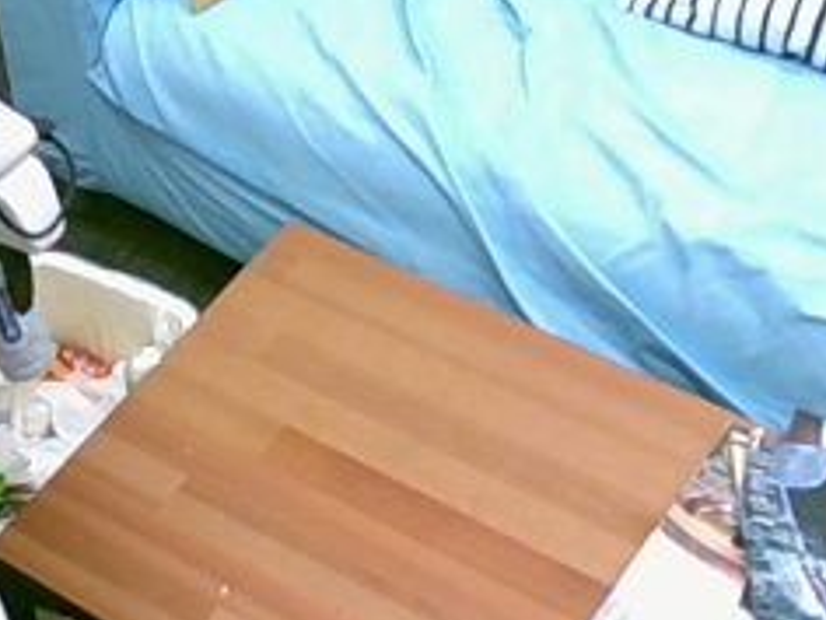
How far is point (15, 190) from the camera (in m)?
1.106
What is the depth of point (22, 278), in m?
1.229
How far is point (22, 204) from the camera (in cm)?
111.2
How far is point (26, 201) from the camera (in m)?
1.114
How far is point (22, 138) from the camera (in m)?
1.106
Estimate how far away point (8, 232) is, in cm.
114.8
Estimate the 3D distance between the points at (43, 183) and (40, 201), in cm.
1.4
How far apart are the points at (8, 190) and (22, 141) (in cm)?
4.1
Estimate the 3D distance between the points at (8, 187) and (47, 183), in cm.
3.7
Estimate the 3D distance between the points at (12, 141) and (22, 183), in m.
0.035
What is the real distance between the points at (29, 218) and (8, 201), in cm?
2.5
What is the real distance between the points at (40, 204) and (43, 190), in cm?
1.2
